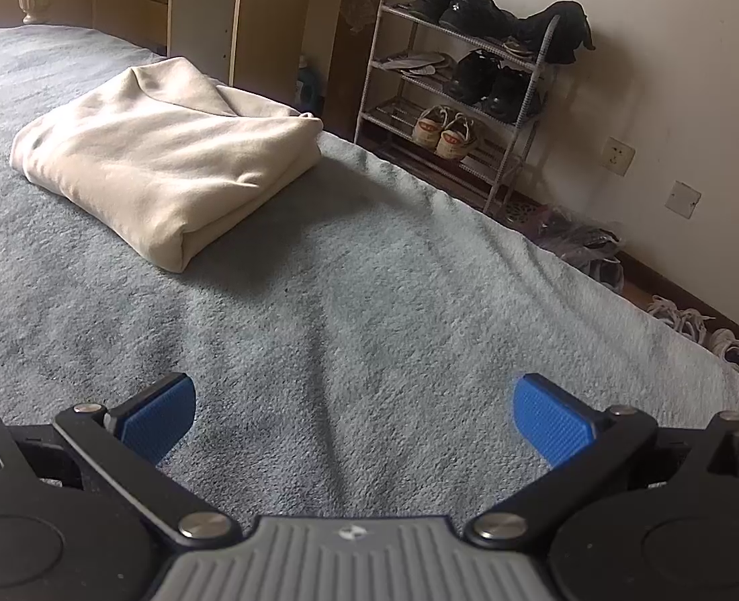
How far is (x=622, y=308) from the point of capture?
0.473m

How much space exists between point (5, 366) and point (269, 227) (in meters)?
0.253

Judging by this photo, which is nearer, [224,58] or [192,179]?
[192,179]

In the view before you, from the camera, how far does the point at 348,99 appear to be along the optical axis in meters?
1.457

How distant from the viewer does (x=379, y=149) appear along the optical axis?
145.6cm

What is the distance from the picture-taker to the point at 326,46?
55.05 inches

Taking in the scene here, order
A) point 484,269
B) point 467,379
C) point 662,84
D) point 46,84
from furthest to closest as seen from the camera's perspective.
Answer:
point 662,84 > point 46,84 > point 484,269 > point 467,379

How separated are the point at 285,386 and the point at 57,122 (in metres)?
0.351

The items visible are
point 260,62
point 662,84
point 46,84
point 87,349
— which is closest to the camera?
point 87,349

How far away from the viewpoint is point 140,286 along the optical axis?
13.83 inches

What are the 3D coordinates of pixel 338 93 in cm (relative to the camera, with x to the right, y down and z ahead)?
(-9.4, -63.8, 146.0)

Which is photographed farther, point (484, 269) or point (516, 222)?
point (516, 222)

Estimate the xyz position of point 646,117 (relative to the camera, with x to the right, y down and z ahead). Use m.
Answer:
(0.757, -0.478, 1.146)

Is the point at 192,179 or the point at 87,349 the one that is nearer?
the point at 87,349

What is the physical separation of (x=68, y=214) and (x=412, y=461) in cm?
35.7

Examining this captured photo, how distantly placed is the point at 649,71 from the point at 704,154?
0.895ft

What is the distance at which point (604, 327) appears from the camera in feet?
1.456

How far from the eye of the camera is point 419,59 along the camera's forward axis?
1296 millimetres

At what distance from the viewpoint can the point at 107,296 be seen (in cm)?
33.5

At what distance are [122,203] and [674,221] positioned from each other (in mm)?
1412

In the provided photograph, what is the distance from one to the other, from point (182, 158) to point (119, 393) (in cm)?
22.5

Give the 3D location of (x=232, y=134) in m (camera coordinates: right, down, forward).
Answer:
(-0.129, -0.156, 0.443)

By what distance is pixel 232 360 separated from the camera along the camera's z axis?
325 mm
